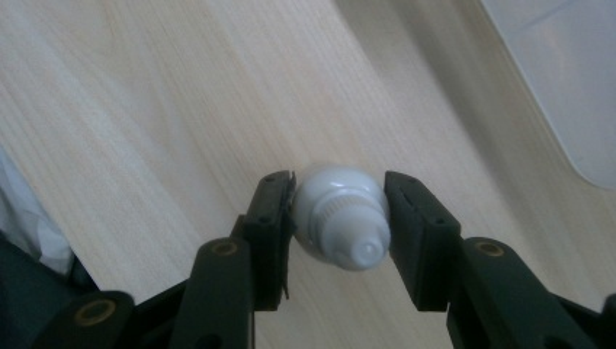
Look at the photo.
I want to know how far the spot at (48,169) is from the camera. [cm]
13.9 cm
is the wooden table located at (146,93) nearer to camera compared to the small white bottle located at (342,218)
no
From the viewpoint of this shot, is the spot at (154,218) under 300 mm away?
yes
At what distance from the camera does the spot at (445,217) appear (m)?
0.075 m
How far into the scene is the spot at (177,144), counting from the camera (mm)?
140 mm
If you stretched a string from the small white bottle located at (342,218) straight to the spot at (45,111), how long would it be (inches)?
5.6 in
